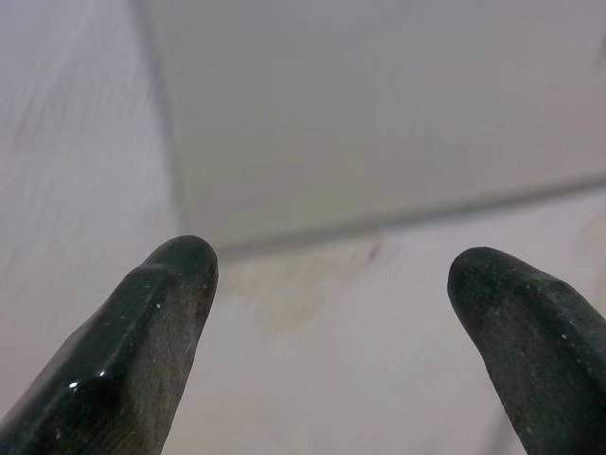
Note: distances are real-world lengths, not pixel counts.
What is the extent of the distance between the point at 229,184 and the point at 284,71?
0.161 feet

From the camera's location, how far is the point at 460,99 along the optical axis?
0.172 metres

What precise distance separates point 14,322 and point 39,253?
3.4cm

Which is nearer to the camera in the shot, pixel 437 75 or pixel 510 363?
pixel 510 363

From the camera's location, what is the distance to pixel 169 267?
78 millimetres

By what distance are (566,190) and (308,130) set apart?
15.9 cm

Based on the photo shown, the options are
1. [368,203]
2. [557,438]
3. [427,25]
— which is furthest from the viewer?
[368,203]

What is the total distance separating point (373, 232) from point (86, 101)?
0.133 m

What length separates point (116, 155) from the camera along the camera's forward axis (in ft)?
0.465

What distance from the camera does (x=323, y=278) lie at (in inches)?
7.67

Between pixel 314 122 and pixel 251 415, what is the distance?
6.50 inches

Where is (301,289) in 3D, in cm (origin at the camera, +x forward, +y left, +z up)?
(19.4, 0.2, -3.1)

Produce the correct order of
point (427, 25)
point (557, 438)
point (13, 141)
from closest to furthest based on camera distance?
point (557, 438)
point (13, 141)
point (427, 25)

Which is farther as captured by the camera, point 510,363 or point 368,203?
point 368,203

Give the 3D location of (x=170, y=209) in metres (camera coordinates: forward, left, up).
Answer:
(0.155, 0.055, 0.007)

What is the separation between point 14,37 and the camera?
0.392 feet

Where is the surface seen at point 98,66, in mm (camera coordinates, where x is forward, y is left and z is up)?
(129, 70, 54)

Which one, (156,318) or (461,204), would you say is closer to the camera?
(156,318)

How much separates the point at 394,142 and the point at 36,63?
0.449ft

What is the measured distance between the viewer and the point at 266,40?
0.456 ft

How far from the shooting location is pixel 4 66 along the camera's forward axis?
122mm

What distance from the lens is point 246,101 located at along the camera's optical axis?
0.146 m

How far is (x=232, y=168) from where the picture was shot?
6.09 inches
